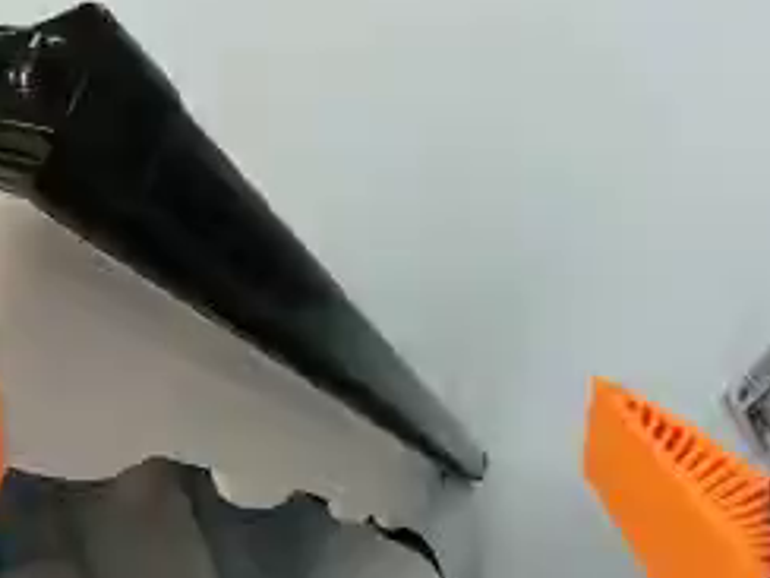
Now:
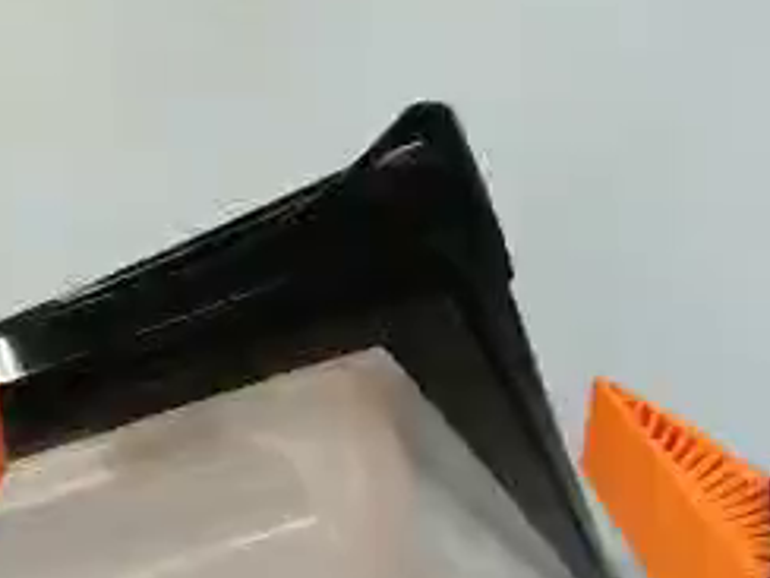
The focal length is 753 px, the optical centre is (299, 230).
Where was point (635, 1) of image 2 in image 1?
out of view
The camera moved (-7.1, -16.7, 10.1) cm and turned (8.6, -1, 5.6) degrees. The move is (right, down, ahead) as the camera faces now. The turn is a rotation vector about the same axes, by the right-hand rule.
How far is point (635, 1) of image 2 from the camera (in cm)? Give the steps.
Same point in image 1: out of view, so can't triangulate
Estimated depth ≈ 115.3 cm
